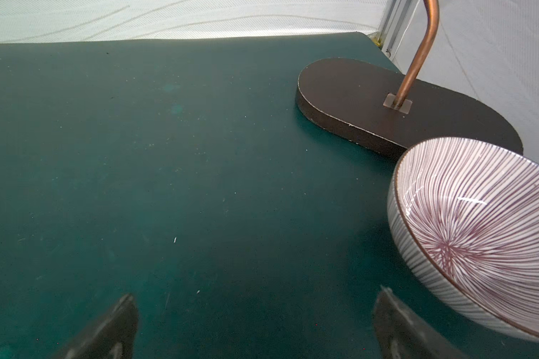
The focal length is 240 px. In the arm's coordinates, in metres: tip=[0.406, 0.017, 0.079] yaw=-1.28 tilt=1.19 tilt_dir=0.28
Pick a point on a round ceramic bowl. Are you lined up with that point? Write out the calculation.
Round ceramic bowl: pixel (481, 227)
Where the gripper would land if lowered vertically: (249, 339)
Error right in the image ≈ 0.164 m
Error up in the image ≈ 0.062 m
Image right, in the arm's axes = (cos(yaw), sin(yaw)) = (cos(-1.28), sin(-1.28)) = (0.287, -0.958)
Image up, in the arm's axes = (-sin(yaw), cos(yaw)) = (0.958, 0.287)
Move = error right · image right + error up · image up = 0.164 · (0.287, -0.958) + 0.062 · (0.958, 0.287) = (0.106, -0.139) m
New position = tip + move = (0.406, 0.017) + (0.106, -0.139) = (0.512, -0.122) m
Distance to move = √(0.106² + (-0.139)²) = 0.175 m
Lined up (within 0.02 m)? 0.175 ≥ 0.02, so no
